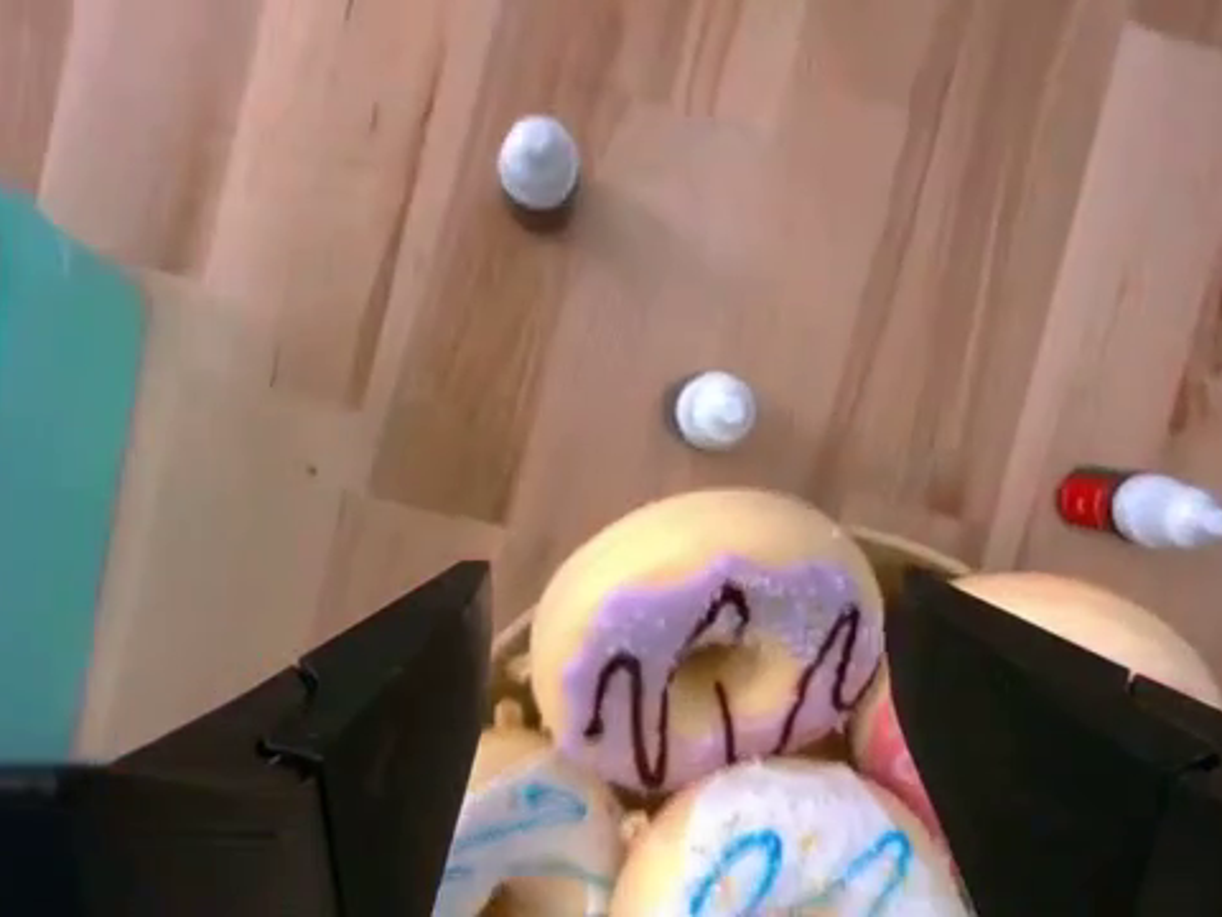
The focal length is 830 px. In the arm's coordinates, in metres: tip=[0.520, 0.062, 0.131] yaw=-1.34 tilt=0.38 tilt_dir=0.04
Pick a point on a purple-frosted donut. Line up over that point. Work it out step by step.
Purple-frosted donut: pixel (711, 607)
Spot straight below the gripper: (660, 568)
Error right in the picture ≈ 0.011 m
Error up in the picture ≈ -0.008 m
Picture right, in the arm's axes = (cos(yaw), sin(yaw)) = (cos(-1.34), sin(-1.34)) = (0.229, -0.973)
Picture up, in the arm's axes = (-sin(yaw), cos(yaw)) = (0.973, 0.229)
Move = error right * picture right + error up * picture up = 0.011 * (0.229, -0.973) + (-0.008) * (0.973, 0.229) = (-0.005, -0.013) m
Target = tip + move = (0.520, 0.062) + (-0.005, -0.013) = (0.515, 0.049) m
Length of the move = sqrt((-0.005)^2 + (-0.013)^2) = 0.014 m
Lined up before the move (within 0.02 m)? 0.014 < 0.02, so yes
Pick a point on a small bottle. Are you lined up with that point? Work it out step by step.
Small bottle: pixel (1146, 508)
Spot straight below the gripper: (660, 568)
Error right in the picture ≈ 0.122 m
Error up in the picture ≈ 0.011 m
Picture right, in the arm's axes = (cos(yaw), sin(yaw)) = (cos(-1.34), sin(-1.34)) = (0.229, -0.973)
Picture up, in the arm's axes = (-sin(yaw), cos(yaw)) = (0.973, 0.229)
Move = error right * picture right + error up * picture up = 0.122 * (0.229, -0.973) + 0.011 * (0.973, 0.229) = (0.039, -0.116) m
Target = tip + move = (0.520, 0.062) + (0.039, -0.116) = (0.559, -0.054) m
Length of the move = sqrt(0.039^2 + (-0.116)^2) = 0.122 m
Lined up (within 0.02 m)? 0.122 >= 0.02, so no
